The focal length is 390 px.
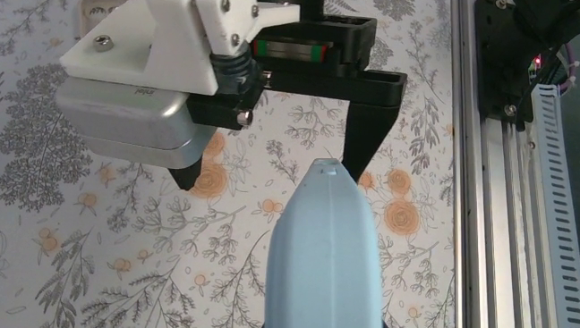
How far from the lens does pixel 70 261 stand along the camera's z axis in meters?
0.34

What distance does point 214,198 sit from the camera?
0.38 m

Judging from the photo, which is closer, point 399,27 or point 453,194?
point 453,194

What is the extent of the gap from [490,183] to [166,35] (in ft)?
1.38

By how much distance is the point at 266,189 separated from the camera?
0.39 m

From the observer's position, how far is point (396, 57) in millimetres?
486

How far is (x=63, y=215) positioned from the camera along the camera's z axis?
0.35 meters

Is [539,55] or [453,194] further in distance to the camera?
[539,55]

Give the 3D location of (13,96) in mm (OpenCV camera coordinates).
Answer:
(-263, -64, 390)

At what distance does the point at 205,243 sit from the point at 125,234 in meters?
0.07

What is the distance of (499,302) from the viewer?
37.5 cm

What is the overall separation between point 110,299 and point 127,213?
76 mm

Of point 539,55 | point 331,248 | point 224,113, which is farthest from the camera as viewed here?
point 539,55

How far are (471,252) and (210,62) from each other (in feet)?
1.24

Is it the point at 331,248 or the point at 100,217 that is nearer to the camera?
the point at 331,248

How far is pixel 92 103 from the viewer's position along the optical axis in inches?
4.58

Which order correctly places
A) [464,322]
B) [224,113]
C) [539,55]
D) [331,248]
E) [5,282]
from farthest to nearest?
[539,55] > [464,322] > [5,282] > [224,113] > [331,248]

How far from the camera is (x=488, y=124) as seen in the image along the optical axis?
0.46 meters

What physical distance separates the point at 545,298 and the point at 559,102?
26.8cm

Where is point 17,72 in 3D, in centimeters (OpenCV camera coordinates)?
(-26.6, -8.9, 40.0)

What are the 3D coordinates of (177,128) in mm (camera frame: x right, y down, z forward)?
(-33, -10, 116)

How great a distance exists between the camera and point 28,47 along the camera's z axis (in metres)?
0.41

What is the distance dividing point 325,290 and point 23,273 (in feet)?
1.16
